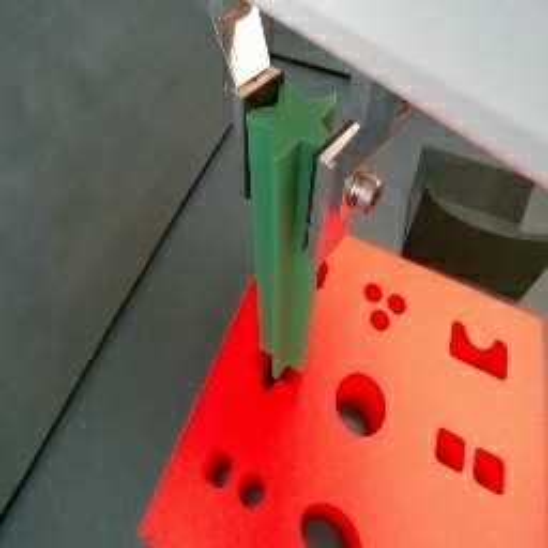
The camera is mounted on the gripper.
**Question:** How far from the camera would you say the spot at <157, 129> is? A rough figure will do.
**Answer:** 379 millimetres

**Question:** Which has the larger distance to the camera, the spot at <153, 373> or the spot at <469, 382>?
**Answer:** the spot at <153, 373>

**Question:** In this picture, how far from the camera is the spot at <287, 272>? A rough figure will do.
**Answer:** 157 millimetres

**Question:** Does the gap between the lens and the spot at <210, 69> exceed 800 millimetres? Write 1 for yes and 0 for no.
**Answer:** 0

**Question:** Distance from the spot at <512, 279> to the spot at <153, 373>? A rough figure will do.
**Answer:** 351 millimetres

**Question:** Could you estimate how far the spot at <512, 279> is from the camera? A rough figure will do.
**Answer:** 324 millimetres

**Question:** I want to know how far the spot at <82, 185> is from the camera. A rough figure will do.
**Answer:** 316 millimetres

